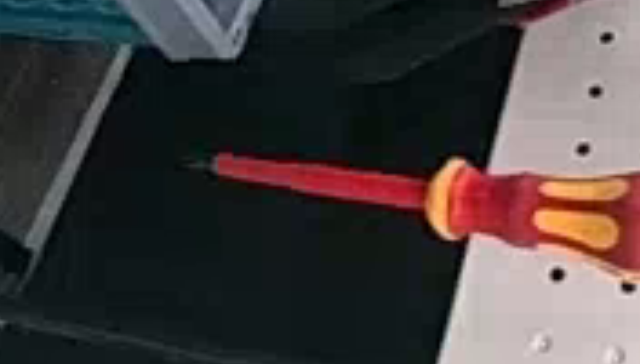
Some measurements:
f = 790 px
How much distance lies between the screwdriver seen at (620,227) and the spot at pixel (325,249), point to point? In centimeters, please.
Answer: 20.2 cm
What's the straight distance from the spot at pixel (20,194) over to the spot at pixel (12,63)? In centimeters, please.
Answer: 7.2 cm
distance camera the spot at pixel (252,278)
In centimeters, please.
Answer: 40.8 cm
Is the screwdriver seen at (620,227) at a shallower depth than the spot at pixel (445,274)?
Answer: Yes
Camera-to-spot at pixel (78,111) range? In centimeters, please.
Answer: 50.6 cm
